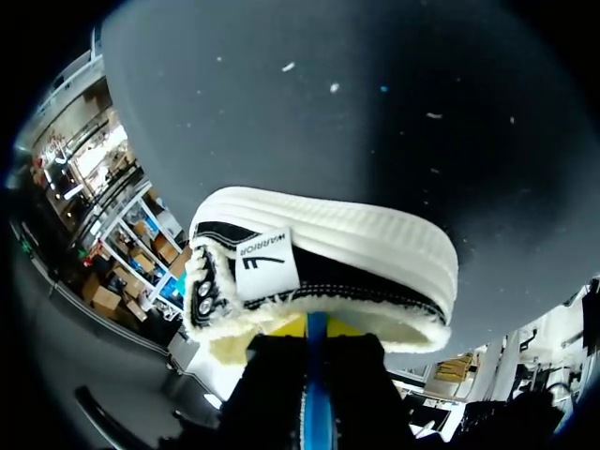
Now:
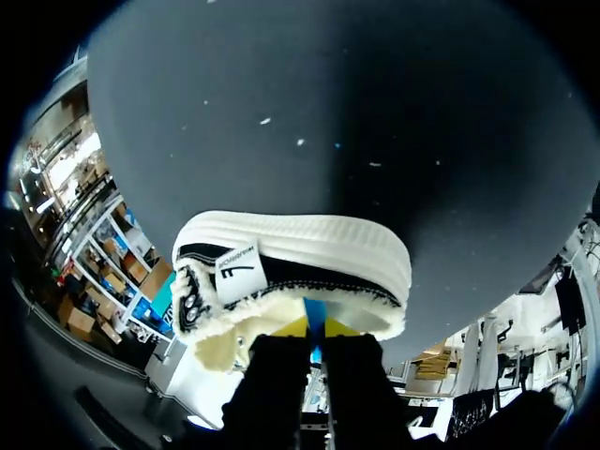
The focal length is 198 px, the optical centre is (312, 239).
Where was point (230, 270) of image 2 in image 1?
[254, 260]
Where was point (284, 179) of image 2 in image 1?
[319, 154]
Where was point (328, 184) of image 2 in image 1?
[374, 161]
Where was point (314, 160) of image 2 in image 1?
[357, 130]
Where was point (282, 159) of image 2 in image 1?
[316, 129]
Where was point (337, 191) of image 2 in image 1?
[386, 171]
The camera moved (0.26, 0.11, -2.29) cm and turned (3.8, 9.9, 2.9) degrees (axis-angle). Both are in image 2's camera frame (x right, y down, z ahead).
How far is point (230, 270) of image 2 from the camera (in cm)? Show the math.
Same point in image 1: (254, 260)
Lens distortion: too large to triangulate
Depth ≈ 11.9 cm
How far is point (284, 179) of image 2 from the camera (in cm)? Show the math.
Same point in image 1: (319, 154)
Lens distortion: too large to triangulate
Depth ≈ 11.5 cm
